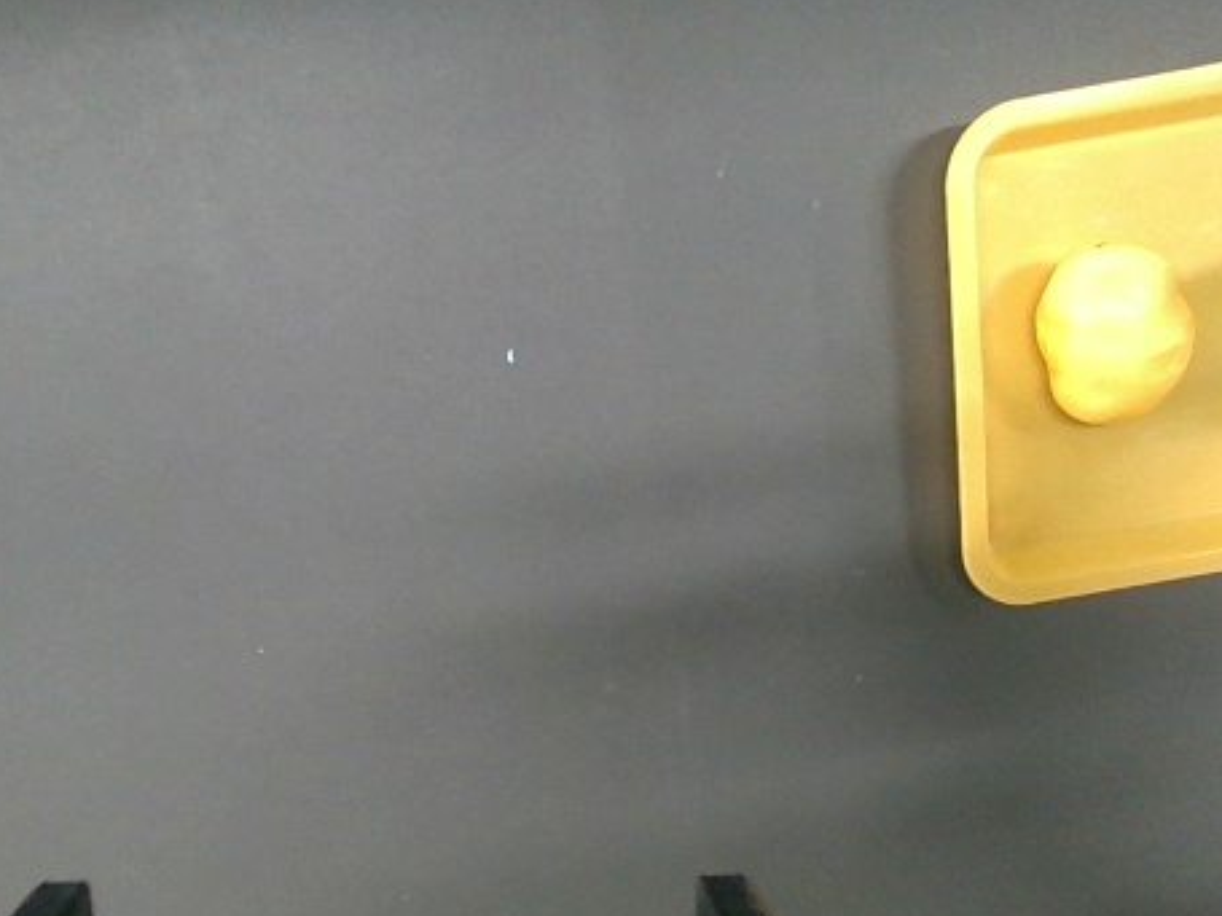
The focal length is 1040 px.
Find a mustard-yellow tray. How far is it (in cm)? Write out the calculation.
Position in the image: (1188, 165)
Edge pixels: (1128, 81), (1150, 580)
Span in the image = sqrt((1150 - 1128)^2 + (580 - 81)^2) = 499 px
Real span ≈ 26.0 cm
Distance from the camera = focal length * real span / span in the image = 1040 * 26.0 / 499 = 54.2 cm
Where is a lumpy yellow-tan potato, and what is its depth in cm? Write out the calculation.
Position in the image: (1115, 329)
Edge pixels: (1090, 247), (1140, 415)
Span in the image = sqrt((1140 - 1090)^2 + (415 - 247)^2) = 175 px
Real span ≈ 8.8 cm
Distance from the camera = focal length * real span / span in the image = 1040 * 8.8 / 175 = 52.3 cm
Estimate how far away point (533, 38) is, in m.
0.52
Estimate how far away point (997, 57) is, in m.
0.52
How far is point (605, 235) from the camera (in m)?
0.54
